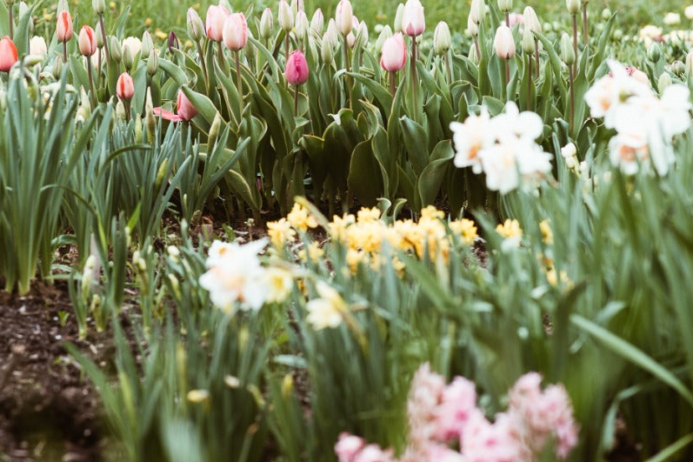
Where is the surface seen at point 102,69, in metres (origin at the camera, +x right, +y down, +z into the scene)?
(-0.82, -0.54, 3.52)

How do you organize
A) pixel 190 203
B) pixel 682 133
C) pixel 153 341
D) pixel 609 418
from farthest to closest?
pixel 190 203 > pixel 682 133 > pixel 153 341 > pixel 609 418

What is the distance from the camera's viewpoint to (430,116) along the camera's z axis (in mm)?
3270

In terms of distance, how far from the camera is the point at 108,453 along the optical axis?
5.72ft

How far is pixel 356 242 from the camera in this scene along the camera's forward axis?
7.27ft

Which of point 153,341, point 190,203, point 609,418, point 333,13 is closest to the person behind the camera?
point 609,418

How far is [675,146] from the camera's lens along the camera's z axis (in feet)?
7.04

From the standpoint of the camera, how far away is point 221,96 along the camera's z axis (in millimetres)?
3428

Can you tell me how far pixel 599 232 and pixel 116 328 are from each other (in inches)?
31.6

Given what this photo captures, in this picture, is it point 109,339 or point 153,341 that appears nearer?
point 153,341

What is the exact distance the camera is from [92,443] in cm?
190

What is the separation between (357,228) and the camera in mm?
2249

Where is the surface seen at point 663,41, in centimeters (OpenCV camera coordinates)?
(160, -96, 538)

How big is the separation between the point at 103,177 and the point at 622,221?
1.37 meters

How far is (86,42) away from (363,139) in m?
0.87

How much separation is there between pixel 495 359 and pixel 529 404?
0.48 feet

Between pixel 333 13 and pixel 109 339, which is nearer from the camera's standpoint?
pixel 109 339

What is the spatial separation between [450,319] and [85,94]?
1.56 meters

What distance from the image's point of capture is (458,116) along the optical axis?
321 cm

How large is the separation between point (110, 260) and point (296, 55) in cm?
78

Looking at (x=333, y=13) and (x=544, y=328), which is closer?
(x=544, y=328)

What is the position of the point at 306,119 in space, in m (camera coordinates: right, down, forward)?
(-0.12, -0.35, 3.29)

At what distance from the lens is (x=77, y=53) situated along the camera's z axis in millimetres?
3620
